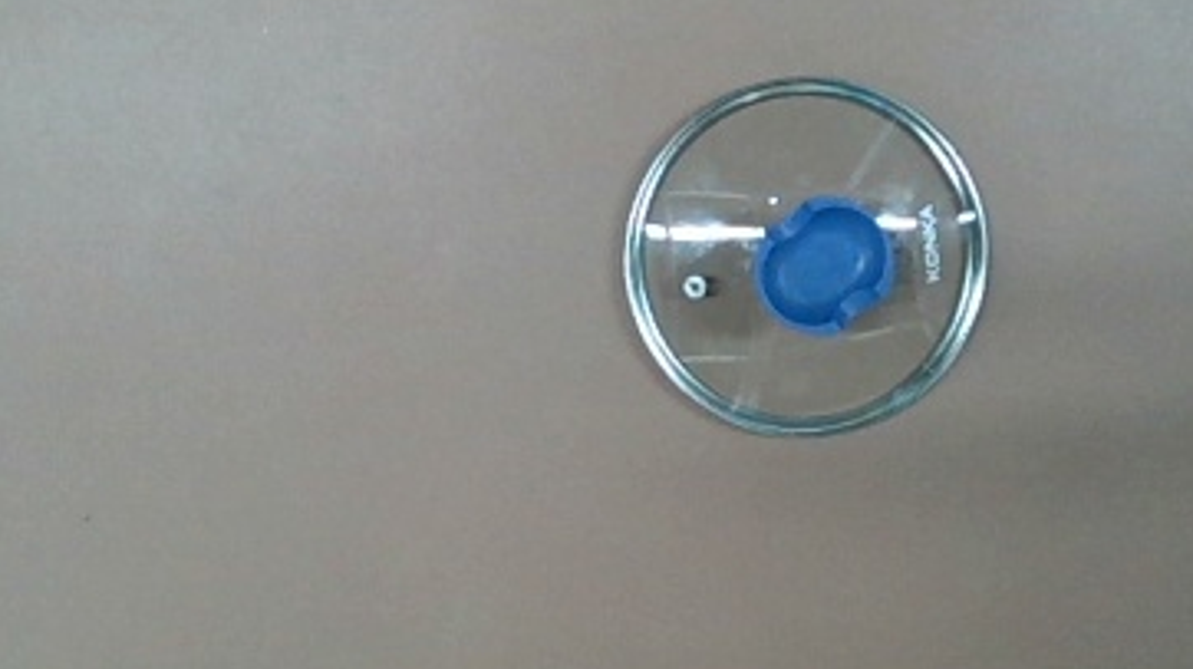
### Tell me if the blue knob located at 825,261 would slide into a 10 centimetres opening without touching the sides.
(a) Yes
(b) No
(a) Yes

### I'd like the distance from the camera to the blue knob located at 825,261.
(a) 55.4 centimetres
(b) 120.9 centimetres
(a) 55.4 centimetres

